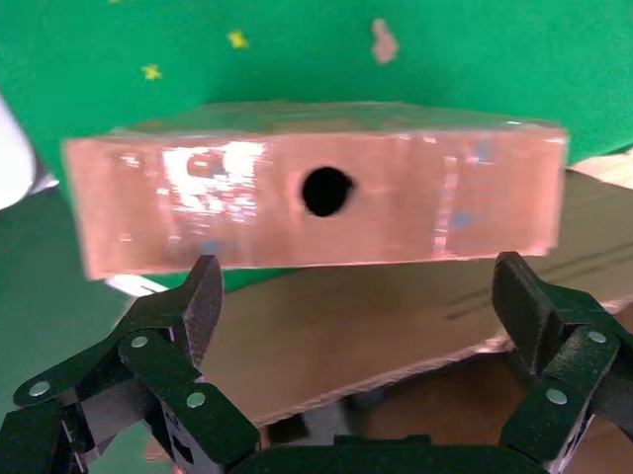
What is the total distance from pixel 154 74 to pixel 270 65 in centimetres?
9.6

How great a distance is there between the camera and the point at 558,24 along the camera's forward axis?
345mm

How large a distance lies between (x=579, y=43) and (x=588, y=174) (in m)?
0.118

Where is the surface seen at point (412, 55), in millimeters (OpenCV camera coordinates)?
(80, -150, 354)

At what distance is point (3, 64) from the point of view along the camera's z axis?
1.176 feet

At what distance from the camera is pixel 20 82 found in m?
0.363

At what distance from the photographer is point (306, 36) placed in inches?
13.73

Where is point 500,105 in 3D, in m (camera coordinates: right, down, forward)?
(0.160, -0.114, 0.368)

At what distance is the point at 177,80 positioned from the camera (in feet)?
1.186

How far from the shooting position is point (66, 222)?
1.356 feet

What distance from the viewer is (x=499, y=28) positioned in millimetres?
346

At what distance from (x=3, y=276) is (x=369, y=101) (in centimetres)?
39.5

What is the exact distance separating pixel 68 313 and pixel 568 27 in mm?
535

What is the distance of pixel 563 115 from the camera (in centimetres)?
37.1

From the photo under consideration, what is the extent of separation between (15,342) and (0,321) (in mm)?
27

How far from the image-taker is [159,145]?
179 mm

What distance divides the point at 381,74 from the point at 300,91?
0.069 metres

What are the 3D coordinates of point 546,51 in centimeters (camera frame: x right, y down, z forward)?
(19.2, -15.5, 35.3)
